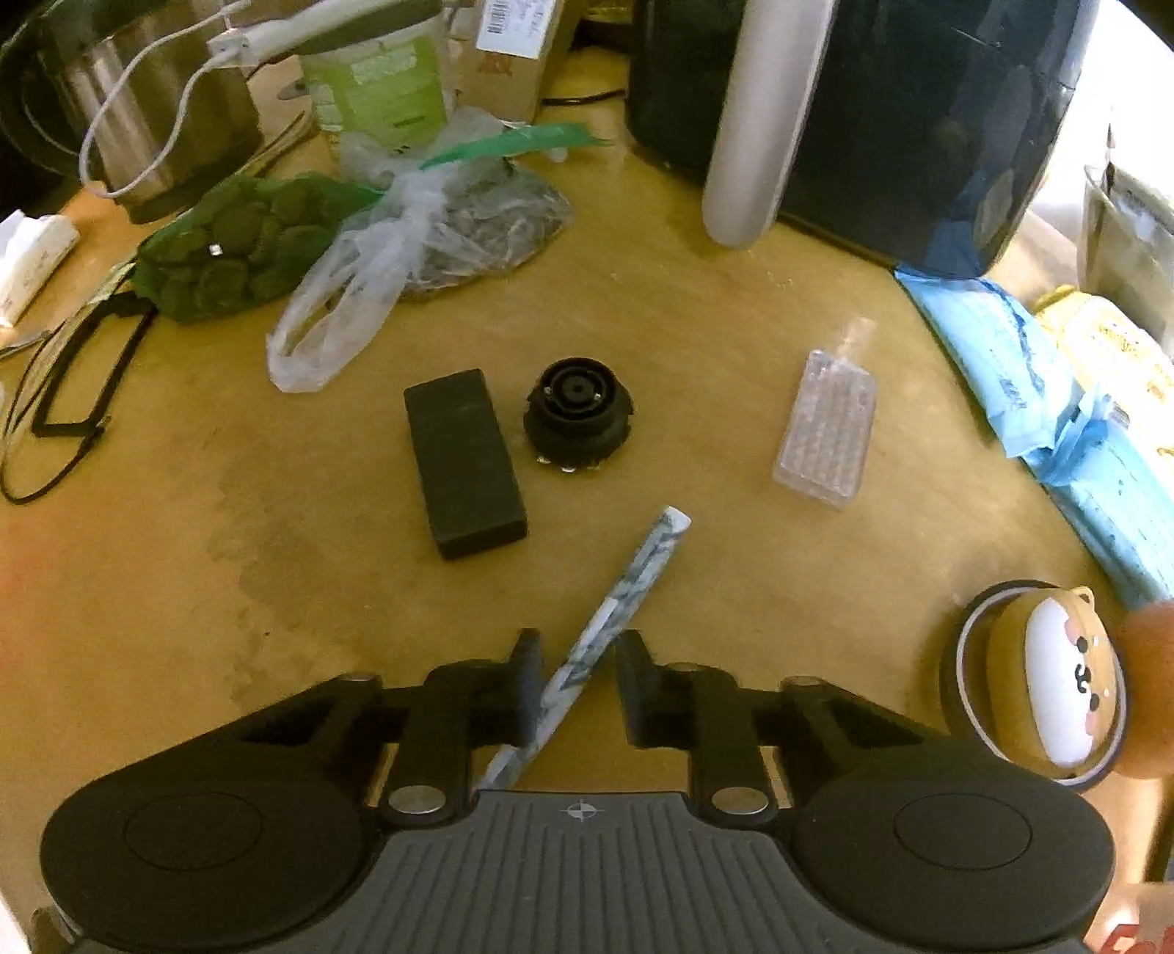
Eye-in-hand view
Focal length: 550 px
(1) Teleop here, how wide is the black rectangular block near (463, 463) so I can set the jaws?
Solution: About 3.2 centimetres.
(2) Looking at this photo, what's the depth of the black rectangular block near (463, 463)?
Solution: Depth: 18.4 centimetres.
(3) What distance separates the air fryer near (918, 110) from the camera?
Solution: 16.2 centimetres.
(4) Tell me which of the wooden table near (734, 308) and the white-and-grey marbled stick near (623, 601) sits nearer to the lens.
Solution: Closer: the white-and-grey marbled stick
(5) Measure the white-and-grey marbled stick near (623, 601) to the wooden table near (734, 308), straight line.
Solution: I get 15.0 centimetres.
